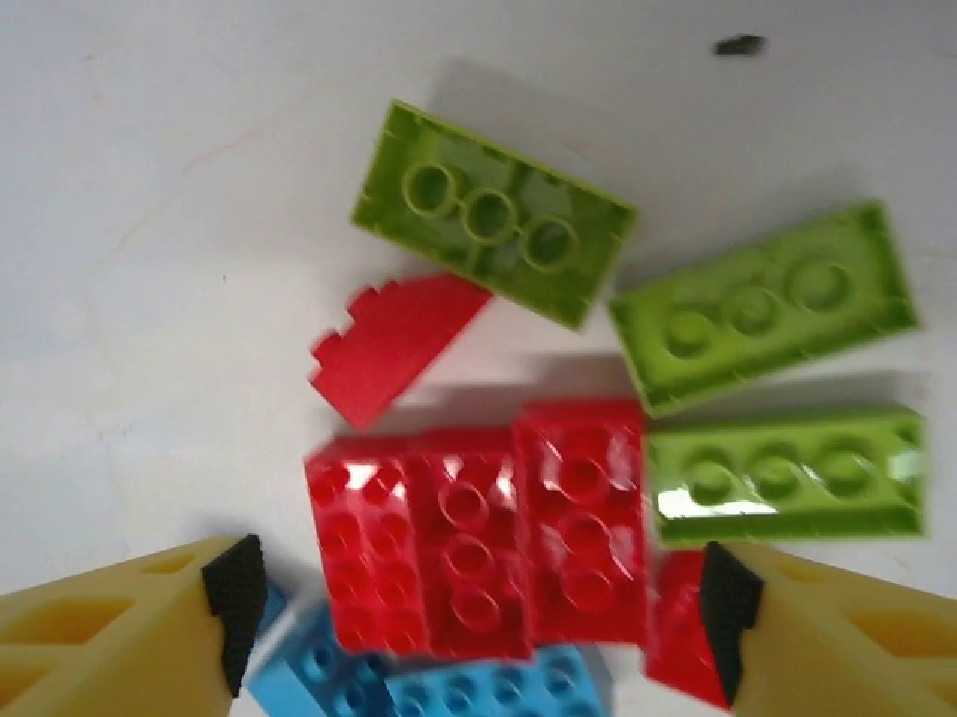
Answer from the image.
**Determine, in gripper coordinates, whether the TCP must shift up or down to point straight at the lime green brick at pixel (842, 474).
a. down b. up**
a

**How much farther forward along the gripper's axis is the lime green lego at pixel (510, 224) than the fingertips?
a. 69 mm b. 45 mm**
a

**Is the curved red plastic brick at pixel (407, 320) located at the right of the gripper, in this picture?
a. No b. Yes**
a

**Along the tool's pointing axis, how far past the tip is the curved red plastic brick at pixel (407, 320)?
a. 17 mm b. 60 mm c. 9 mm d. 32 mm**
b

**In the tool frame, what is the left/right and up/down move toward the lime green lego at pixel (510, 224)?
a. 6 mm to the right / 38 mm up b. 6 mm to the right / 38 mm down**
a

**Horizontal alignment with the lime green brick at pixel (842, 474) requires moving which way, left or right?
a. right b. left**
a

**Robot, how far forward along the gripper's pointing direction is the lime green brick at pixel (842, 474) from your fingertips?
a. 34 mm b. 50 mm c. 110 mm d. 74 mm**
b

